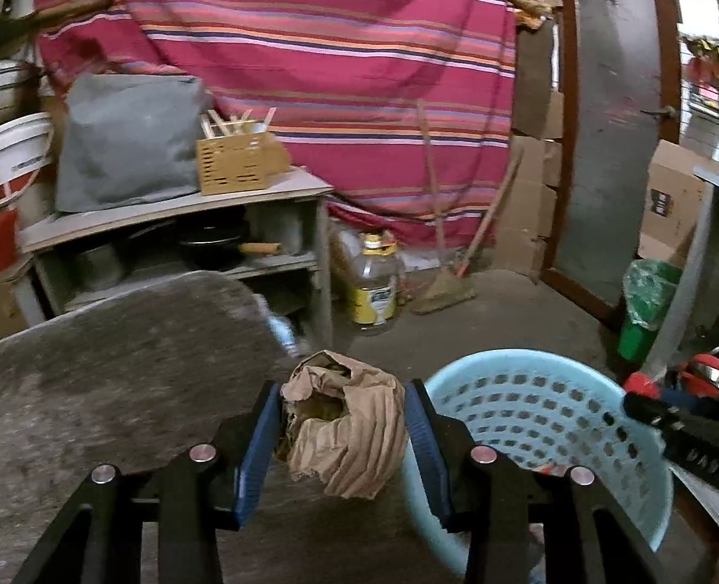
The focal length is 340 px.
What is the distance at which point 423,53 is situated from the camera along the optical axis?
1059mm

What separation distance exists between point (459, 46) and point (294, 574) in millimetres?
1570

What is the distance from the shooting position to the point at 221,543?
0.16 m

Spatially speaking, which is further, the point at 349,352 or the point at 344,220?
the point at 344,220

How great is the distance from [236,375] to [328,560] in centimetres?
18.3

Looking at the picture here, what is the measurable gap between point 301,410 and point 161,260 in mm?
913

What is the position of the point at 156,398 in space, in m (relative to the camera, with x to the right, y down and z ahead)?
(-0.181, 0.094, 0.258)

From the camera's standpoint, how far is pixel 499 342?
1181 millimetres

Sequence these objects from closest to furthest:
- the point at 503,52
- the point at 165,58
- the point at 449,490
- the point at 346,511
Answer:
the point at 449,490 < the point at 346,511 < the point at 165,58 < the point at 503,52

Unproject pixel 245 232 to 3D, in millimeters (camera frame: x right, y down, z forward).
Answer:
(-299, -160, 866)

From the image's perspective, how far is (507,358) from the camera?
315mm

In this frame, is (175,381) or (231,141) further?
(231,141)

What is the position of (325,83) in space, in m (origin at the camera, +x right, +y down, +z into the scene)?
(-0.105, -0.701, 0.993)

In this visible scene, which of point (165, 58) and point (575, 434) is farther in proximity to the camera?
point (165, 58)

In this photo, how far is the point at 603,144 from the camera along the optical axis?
3.592ft

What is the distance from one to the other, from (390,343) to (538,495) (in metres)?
1.10

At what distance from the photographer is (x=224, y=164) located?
69.4 centimetres

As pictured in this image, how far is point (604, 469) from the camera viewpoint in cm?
25.7

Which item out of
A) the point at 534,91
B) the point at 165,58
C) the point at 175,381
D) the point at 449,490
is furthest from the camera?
the point at 534,91

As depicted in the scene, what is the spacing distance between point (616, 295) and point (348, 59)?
1.44m

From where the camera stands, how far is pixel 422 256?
1467 mm

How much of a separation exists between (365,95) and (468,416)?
3.638ft

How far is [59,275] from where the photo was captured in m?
0.63
